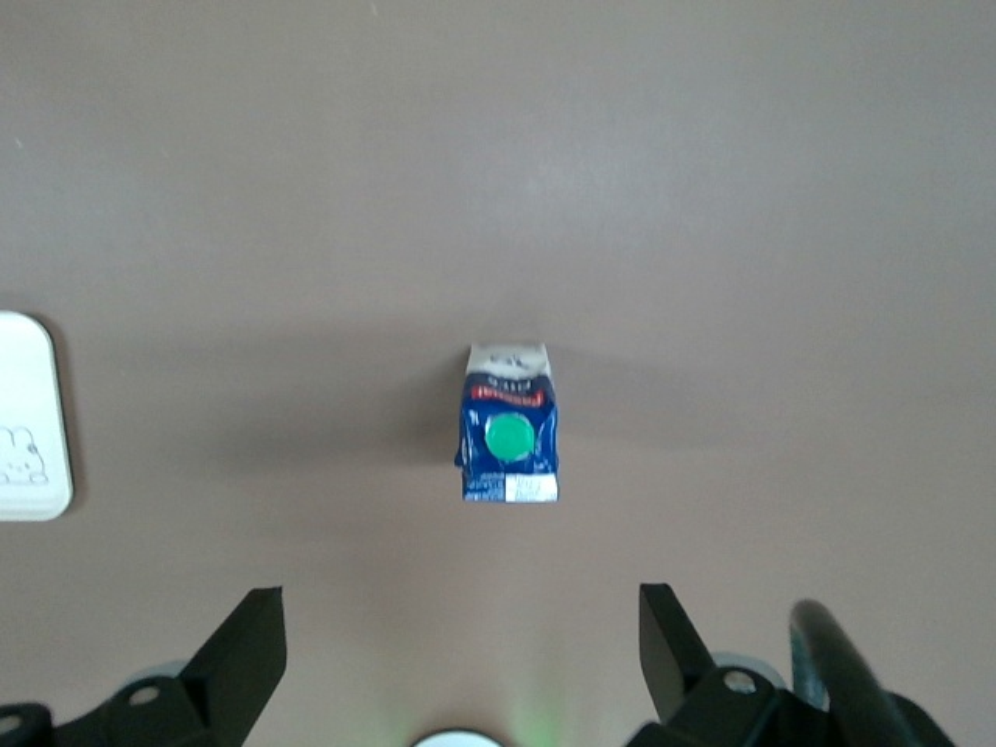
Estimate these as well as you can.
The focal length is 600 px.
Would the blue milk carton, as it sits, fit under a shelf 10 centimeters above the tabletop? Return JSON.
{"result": false}
